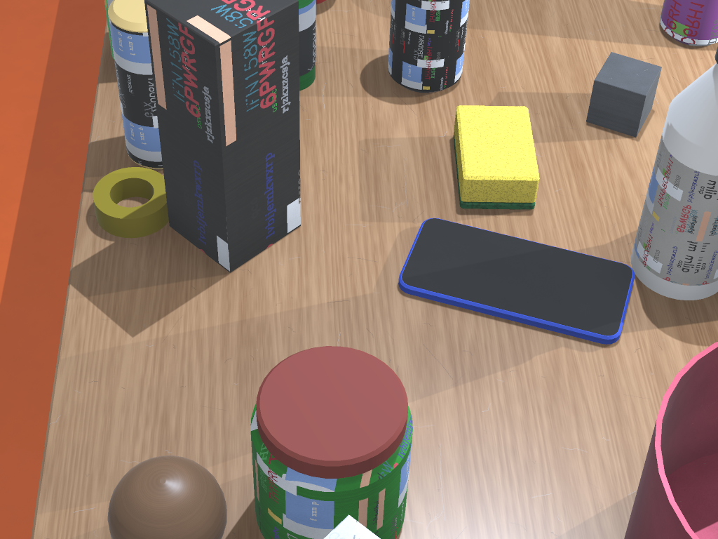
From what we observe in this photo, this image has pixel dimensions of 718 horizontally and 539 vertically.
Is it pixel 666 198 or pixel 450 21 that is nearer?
pixel 666 198

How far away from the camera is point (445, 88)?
104.2cm

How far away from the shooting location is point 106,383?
0.824 m

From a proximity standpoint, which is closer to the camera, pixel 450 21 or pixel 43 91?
pixel 450 21

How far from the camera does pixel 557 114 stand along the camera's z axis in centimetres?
103.2

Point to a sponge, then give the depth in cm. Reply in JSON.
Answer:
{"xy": [495, 158], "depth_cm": 94.3}

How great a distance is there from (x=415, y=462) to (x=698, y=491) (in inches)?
6.82

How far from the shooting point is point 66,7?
224.6 centimetres

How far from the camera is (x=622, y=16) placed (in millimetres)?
1132

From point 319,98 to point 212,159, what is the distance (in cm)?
22.8

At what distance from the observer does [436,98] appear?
1043 millimetres

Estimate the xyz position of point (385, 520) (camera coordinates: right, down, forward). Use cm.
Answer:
(1.5, 14.1, 70.9)

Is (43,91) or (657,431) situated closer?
(657,431)

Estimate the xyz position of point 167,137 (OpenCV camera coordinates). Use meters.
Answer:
(-0.130, -0.089, 0.860)

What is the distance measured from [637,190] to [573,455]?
0.858 ft

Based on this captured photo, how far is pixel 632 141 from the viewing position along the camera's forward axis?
39.79 inches

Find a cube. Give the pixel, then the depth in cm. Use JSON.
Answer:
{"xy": [623, 94], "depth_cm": 99.2}

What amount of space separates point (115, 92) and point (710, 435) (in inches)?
21.63

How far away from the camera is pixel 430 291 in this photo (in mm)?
878
